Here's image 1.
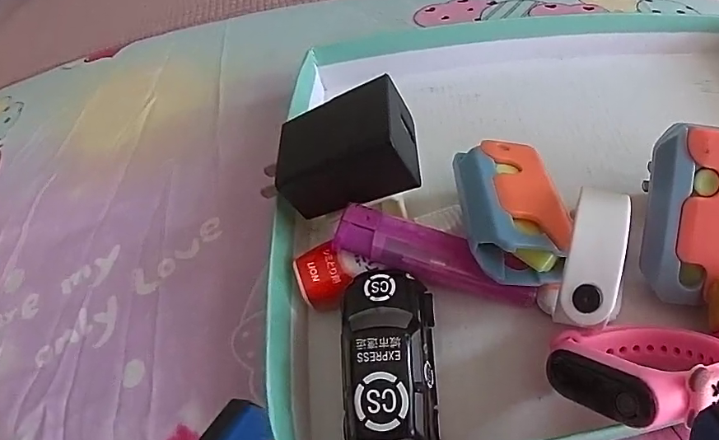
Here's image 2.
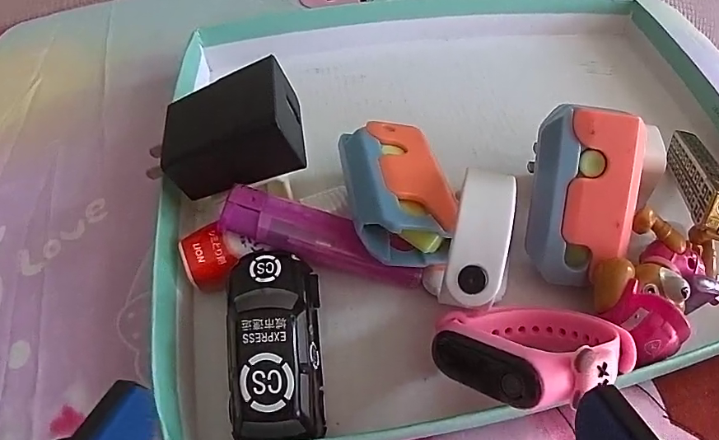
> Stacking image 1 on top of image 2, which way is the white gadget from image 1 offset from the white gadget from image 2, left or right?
Right
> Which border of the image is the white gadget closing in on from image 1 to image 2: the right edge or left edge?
Left edge
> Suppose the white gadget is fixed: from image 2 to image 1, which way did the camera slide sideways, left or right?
Left
